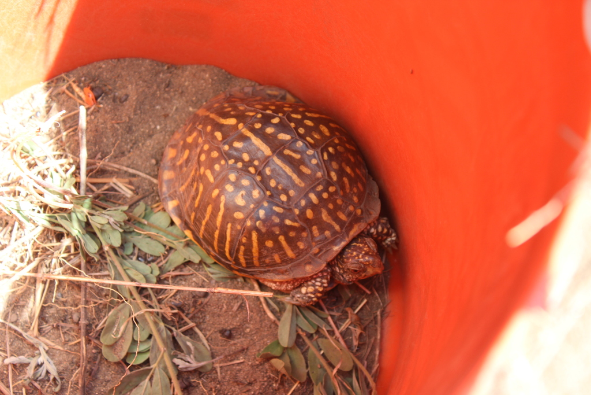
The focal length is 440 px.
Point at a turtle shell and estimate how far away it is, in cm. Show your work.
Pixel: (267, 183)
Edge pixels: (168, 146), (368, 222)
Span in pixels = √((368 - 168)² + (222 - 146)²) = 214 px
True span ≈ 11.2 cm
Distance = focal length × true span / span in pixels = 440 × 11.2 / 214 = 23.0 cm
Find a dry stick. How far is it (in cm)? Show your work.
Pixel: (82, 148)
Edge pixels: (81, 105), (82, 194)
Span in pixels = √((82 - 81)² + (194 - 105)²) = 89 px
True span ≈ 5.3 cm
Distance = focal length × true span / span in pixels = 440 × 5.3 / 89 = 26.2 cm
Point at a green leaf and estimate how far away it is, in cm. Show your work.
Pixel: (157, 349)
Edge pixels: (158, 366), (164, 324)
Span in pixels = √((164 - 158)² + (366 - 324)²) = 42 px
True span ≈ 2.3 cm
Distance = focal length × true span / span in pixels = 440 × 2.3 / 42 = 24.1 cm
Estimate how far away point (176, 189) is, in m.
0.256
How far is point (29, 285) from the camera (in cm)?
24.4
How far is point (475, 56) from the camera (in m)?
0.148
